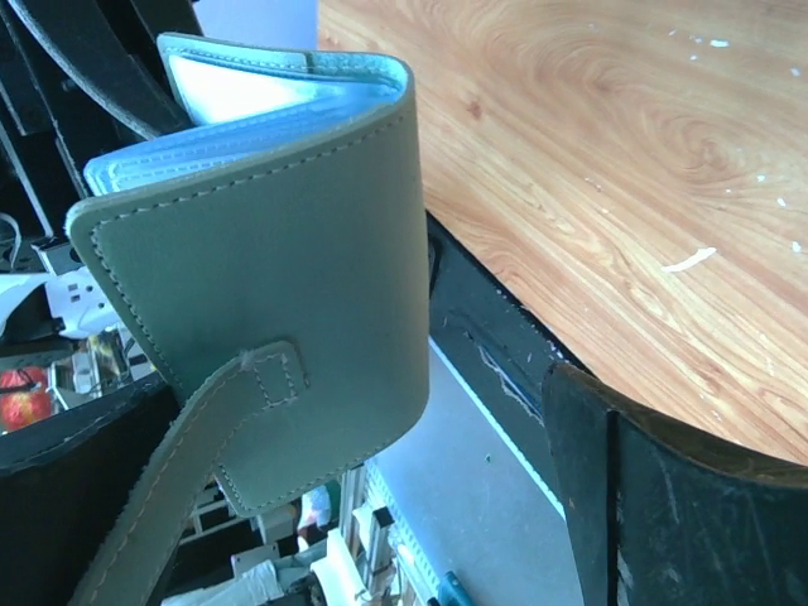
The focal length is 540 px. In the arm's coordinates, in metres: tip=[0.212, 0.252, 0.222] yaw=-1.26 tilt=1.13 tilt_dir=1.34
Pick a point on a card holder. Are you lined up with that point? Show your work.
Card holder: pixel (250, 234)
Where the gripper would land, going straight down: (799, 248)
Error right in the picture: about 0.024 m (measured parallel to the ground, though from here the point appears left of the landing spot)
Error up in the picture: about 0.049 m
Picture right, in the arm's axes = (cos(yaw), sin(yaw)) = (cos(-1.26), sin(-1.26)) = (0.306, -0.952)
Picture up, in the arm's axes = (-sin(yaw), cos(yaw)) = (0.952, 0.306)
Move = error right * picture right + error up * picture up = 0.024 * (0.306, -0.952) + 0.049 * (0.952, 0.306) = (0.054, -0.008) m
Target = tip + move = (0.212, 0.252) + (0.054, -0.008) = (0.266, 0.244) m
Distance to move = sqrt(0.054^2 + (-0.008)^2) = 0.055 m
Lined up (within 0.02 m)? 0.055 >= 0.02, so no
